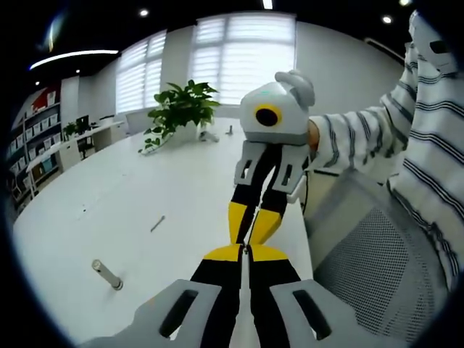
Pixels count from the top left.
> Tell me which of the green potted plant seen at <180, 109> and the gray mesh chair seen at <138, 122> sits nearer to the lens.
the green potted plant
